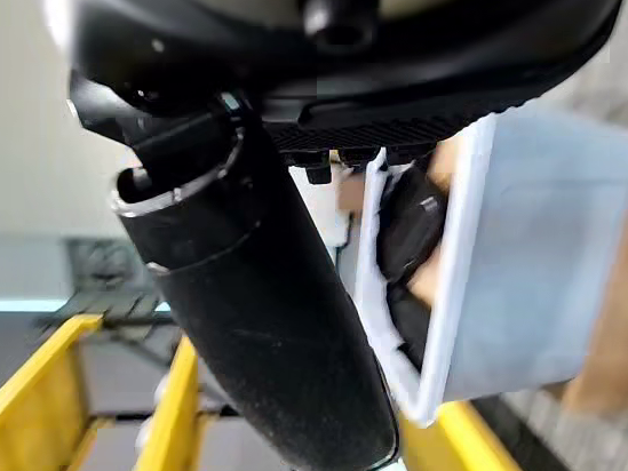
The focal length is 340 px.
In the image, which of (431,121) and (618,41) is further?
(618,41)

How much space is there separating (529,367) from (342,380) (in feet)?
1.99

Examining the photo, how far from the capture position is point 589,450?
2.293 ft

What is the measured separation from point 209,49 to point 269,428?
76 mm

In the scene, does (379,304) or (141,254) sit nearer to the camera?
(141,254)

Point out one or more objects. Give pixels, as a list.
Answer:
- box [523, 262]

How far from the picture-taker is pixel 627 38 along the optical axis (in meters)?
0.64

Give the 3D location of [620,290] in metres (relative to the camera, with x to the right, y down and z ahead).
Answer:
(0.489, 0.089, 0.544)

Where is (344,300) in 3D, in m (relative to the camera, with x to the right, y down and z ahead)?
(0.007, 0.015, 0.077)

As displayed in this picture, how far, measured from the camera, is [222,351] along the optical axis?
0.07 m

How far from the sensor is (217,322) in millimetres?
65

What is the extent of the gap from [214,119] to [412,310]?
0.66 meters

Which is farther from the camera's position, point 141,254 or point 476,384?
point 476,384

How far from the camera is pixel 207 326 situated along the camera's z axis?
6.6cm

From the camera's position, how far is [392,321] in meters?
0.74

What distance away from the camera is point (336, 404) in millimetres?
78

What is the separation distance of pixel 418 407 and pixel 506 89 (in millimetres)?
551

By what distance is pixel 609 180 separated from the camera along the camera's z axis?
1.639 ft
